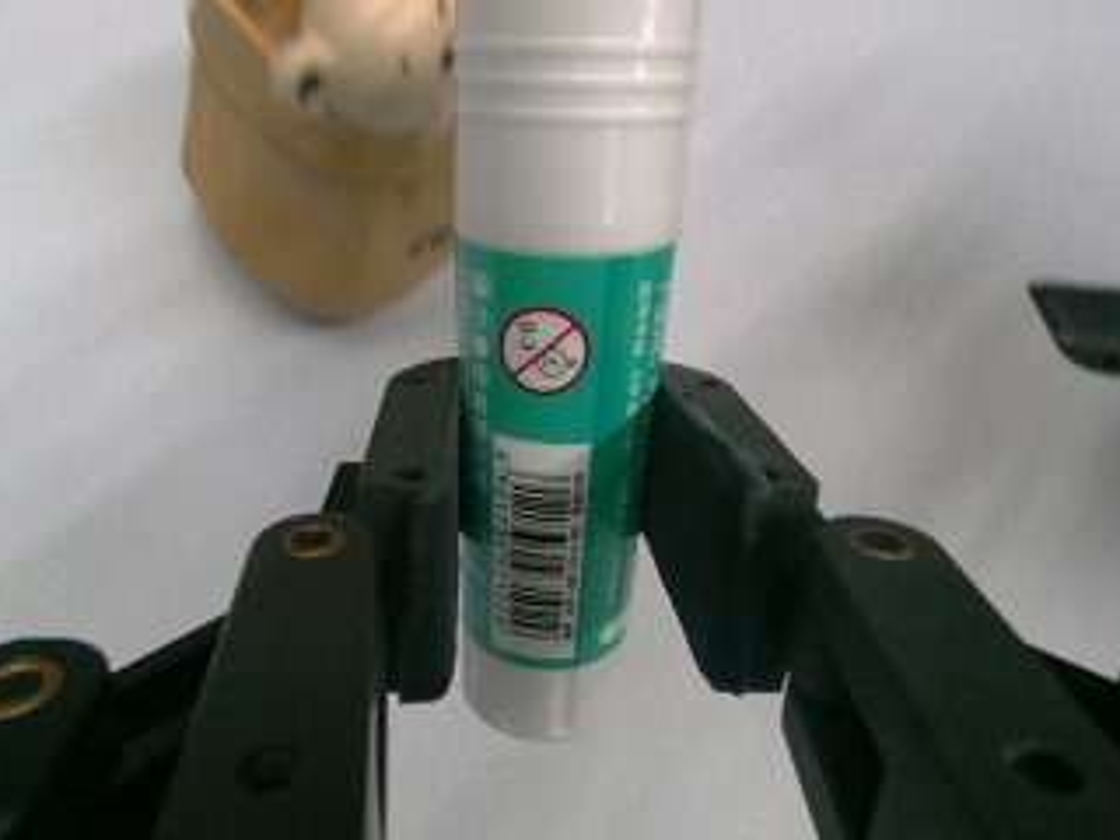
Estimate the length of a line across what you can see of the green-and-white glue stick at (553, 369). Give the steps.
True size ~ 2.4 cm
Opposite edges: (463, 369), (659, 369)
Apparent size = 659 - 463 = 196 px
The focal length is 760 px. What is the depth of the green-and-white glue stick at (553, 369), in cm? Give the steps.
Distance from the camera = focal length * true size / apparent size = 760 * 2.4 / 196 = 9.3 cm
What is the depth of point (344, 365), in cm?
19.8
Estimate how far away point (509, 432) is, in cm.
9.4
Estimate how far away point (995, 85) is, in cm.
29.9
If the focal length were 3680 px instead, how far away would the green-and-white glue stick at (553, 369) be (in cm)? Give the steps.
Distance from the camera = focal length * true size / apparent size = 3680 * 2.4 / 196 = 45.1 cm
